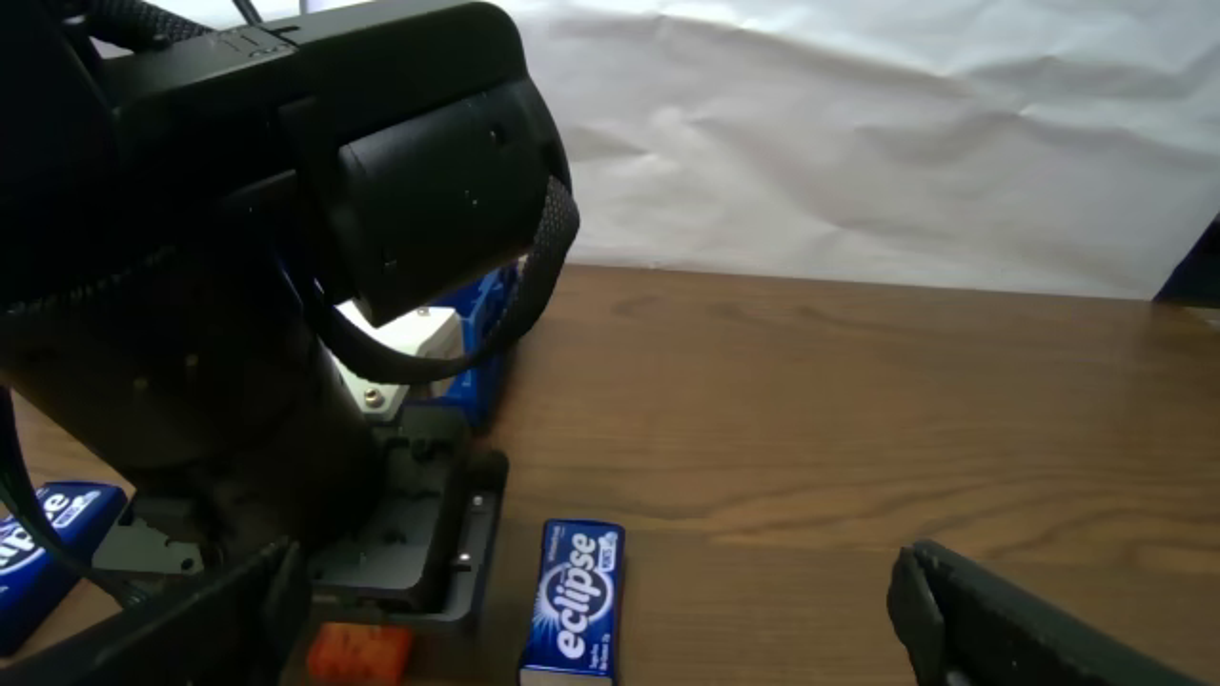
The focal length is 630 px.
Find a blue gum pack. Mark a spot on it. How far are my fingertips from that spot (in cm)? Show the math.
Where the fingertips would meet: pixel (608, 540), depth: about 9.9 cm
Blue gum pack: pixel (576, 601), depth: about 26.0 cm
Forward = object depth - fingertip depth = 26.0 - 9.9 = 16.1 cm
Right of the fingertips: about -1.3 cm
Down from the fingertips: about 7.5 cm
Total distance = sqrt(forward^2 + right^2 + down^2) = sqrt(16.1^2 + (-1.3)^2 + 7.5^2) = 17.8 cm
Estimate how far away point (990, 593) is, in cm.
7.8
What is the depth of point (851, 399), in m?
0.444
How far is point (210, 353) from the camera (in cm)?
12.9
